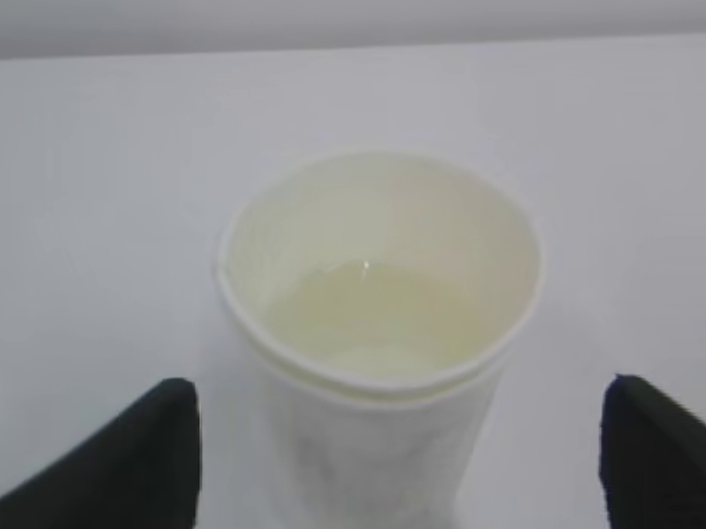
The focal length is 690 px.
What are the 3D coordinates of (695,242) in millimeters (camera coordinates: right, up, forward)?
(153, 10, 305)

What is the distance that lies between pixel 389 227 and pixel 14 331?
15.0 centimetres

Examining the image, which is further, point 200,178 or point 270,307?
point 200,178

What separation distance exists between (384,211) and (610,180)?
117 millimetres

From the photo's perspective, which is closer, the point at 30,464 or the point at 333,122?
the point at 30,464

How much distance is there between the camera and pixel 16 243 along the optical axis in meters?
0.292

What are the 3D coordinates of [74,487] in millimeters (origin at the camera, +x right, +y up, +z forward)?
(-32, -25, 83)

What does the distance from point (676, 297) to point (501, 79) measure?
0.630 feet

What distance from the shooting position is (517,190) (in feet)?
1.082

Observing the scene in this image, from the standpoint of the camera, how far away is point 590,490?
21.3 centimetres

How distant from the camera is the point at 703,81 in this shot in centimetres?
42.3

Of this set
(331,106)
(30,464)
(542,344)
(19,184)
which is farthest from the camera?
(331,106)

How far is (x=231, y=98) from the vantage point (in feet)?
1.279

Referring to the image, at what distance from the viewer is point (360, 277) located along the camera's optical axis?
28.2cm

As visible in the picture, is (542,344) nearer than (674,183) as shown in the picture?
Yes

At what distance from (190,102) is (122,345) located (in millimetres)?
177

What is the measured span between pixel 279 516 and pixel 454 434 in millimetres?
60

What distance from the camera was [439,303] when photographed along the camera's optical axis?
0.271 meters

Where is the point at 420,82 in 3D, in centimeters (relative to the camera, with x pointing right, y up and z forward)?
(4.1, 10.9, 41.2)

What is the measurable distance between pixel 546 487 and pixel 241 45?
1.062ft

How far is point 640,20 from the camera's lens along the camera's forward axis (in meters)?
0.454

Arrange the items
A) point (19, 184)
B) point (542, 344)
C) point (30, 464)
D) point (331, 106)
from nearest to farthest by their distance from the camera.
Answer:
1. point (30, 464)
2. point (542, 344)
3. point (19, 184)
4. point (331, 106)

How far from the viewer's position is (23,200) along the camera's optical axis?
0.314 meters
